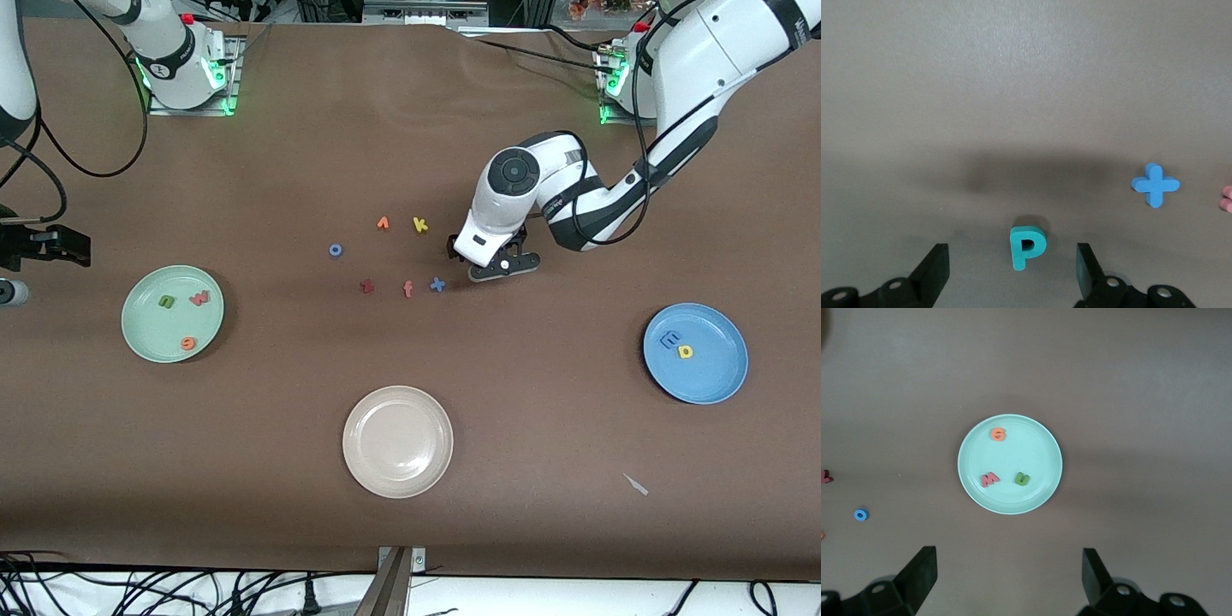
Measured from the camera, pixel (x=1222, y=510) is 529 mm away.
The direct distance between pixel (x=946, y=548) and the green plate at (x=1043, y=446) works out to 310 mm.
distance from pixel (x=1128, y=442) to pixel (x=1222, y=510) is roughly 267 mm
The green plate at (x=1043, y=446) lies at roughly 477 mm from the camera.
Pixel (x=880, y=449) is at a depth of 487 mm.
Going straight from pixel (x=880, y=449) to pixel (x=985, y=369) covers 260 mm.
